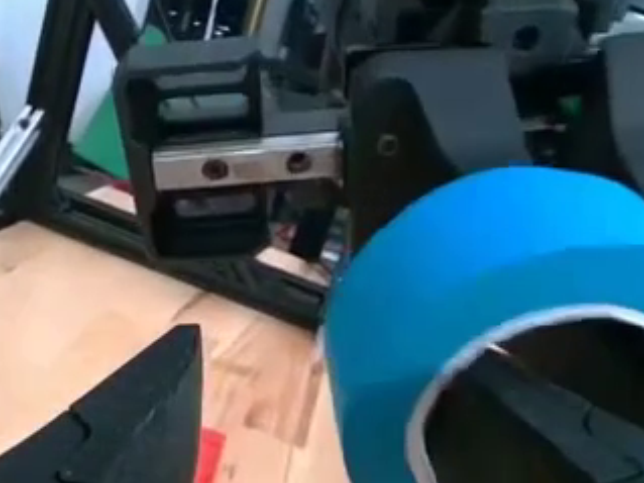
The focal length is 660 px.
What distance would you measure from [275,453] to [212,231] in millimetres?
283

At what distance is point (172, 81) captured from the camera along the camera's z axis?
5.49 inches

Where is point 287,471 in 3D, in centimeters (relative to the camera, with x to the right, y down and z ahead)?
(-2.2, 14.0, 40.1)

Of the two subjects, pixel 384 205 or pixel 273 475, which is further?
pixel 273 475

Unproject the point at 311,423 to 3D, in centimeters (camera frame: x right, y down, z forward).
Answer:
(-0.8, 12.7, 46.1)

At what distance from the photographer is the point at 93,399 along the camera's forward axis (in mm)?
76

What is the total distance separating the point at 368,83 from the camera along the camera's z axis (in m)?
0.132

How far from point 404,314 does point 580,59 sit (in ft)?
0.328

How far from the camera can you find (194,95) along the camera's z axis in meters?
0.144

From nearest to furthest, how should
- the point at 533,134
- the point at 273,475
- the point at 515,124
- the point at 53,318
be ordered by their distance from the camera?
the point at 515,124
the point at 533,134
the point at 273,475
the point at 53,318

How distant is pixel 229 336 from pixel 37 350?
0.162 metres

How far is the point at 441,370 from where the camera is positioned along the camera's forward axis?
0.092 meters

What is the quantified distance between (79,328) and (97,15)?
26.5 centimetres

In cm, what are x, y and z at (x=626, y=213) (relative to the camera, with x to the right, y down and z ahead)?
(4.0, -0.4, 9.2)

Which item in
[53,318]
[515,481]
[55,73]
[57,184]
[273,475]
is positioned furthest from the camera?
[57,184]

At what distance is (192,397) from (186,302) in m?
0.487

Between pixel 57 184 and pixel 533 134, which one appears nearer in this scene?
pixel 533 134

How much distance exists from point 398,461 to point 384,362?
0.71 inches

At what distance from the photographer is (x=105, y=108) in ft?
1.954

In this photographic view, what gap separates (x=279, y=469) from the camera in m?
0.401

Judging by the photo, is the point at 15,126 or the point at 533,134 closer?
the point at 533,134

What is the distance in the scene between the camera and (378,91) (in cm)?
13.2

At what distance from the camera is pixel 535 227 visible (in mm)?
88
